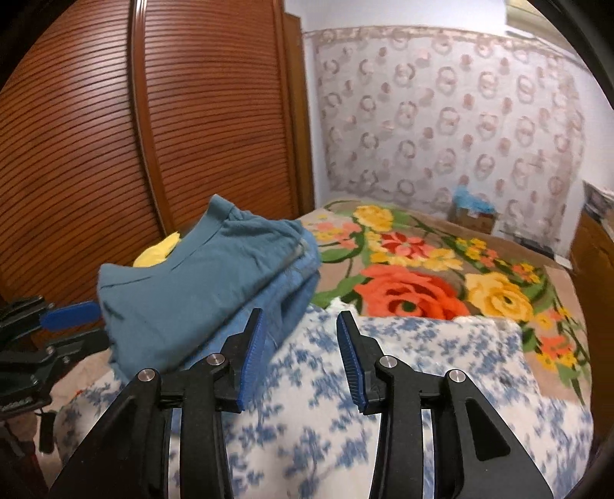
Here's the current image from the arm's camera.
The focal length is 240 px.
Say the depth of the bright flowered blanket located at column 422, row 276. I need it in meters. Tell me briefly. The camera is 0.78 meters from the bright flowered blanket located at column 422, row 276.
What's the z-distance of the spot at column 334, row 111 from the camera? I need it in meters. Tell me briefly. 1.76 meters, roughly.
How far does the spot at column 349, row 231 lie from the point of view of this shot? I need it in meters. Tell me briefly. I'd estimate 1.05 meters.
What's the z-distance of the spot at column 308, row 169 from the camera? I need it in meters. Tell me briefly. That's 2.03 meters.
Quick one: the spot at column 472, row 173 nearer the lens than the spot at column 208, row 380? No.
